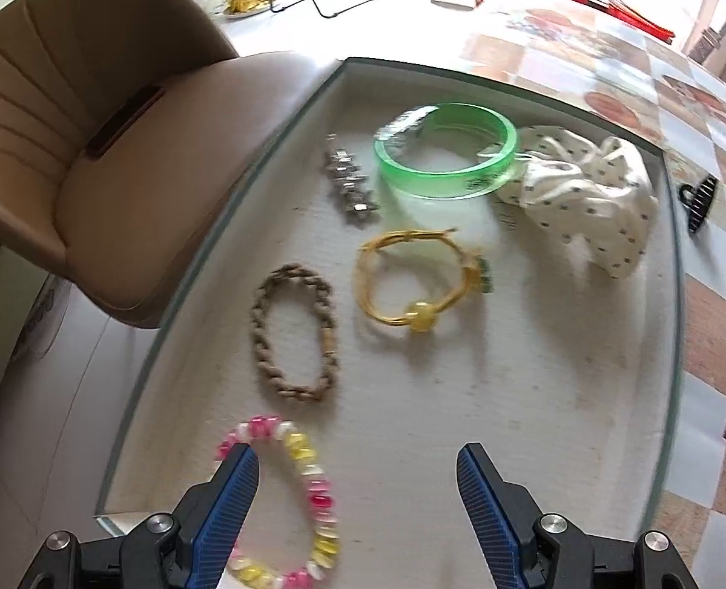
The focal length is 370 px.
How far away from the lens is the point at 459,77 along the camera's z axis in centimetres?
19.4

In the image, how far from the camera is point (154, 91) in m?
0.51

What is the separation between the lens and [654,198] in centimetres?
13.1

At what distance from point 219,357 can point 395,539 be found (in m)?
0.11

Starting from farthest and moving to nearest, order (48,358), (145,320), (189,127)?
1. (48,358)
2. (189,127)
3. (145,320)

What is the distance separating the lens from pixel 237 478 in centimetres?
8.9

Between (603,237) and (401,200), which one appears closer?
(603,237)

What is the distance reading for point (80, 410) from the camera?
768mm

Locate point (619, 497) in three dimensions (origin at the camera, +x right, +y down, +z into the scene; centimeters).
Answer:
(11.3, 8.2, 11.5)

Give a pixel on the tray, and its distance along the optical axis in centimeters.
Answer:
[583, 423], 13.6 centimeters

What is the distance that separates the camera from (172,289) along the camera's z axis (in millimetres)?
365

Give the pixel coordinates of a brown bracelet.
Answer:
[295,338]

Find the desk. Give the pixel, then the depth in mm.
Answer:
(624,91), 237 mm

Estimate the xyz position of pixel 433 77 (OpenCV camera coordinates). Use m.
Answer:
(0.043, -0.135, 0.199)

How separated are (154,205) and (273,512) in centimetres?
38.9

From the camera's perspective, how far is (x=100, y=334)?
0.85m

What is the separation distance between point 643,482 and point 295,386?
5.99 inches

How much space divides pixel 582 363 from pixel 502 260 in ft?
0.20

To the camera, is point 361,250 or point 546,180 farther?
point 361,250

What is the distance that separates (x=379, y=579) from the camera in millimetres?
118
